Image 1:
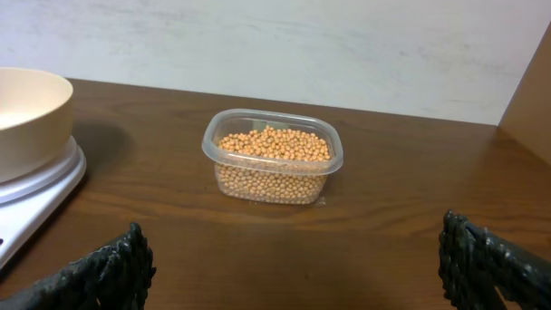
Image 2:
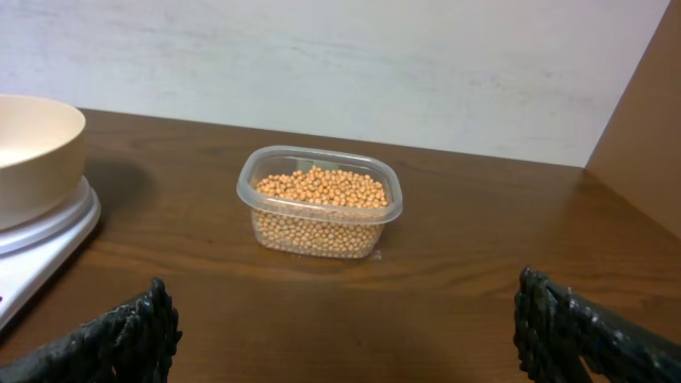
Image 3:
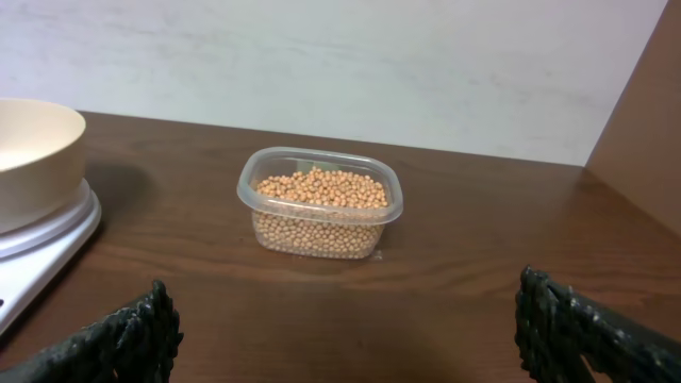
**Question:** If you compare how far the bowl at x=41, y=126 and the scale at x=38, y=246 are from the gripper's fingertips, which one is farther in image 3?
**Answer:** The bowl

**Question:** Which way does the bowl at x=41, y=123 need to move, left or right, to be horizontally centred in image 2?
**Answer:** Right

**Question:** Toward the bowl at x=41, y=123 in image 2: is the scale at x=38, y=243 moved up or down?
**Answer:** Up

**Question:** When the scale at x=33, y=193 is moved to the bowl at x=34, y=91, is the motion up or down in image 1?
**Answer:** Up

